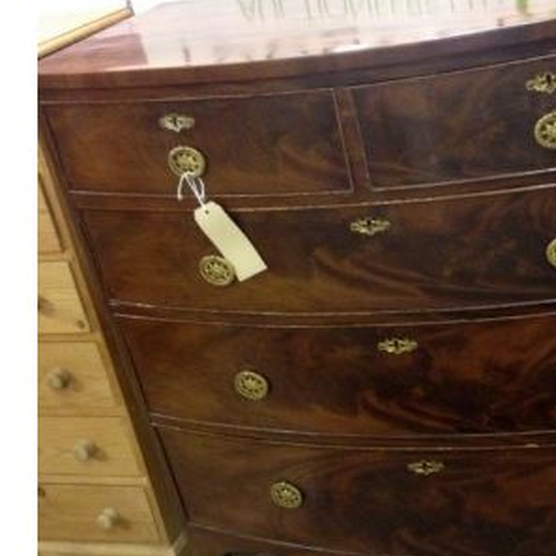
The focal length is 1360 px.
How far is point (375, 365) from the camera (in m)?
1.836
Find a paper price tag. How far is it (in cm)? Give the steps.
Pixel: (229, 240)
Opposite edges: (201, 204), (255, 274)
Span in the image = sqrt((255 - 201)^2 + (274 - 204)^2) = 88 px
Real span ≈ 11.5 cm
Depth = focal length * real span / span in the image = 1360 * 11.5 / 88 = 177.7 cm
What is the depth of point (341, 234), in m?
1.752
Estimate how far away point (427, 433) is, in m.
1.872
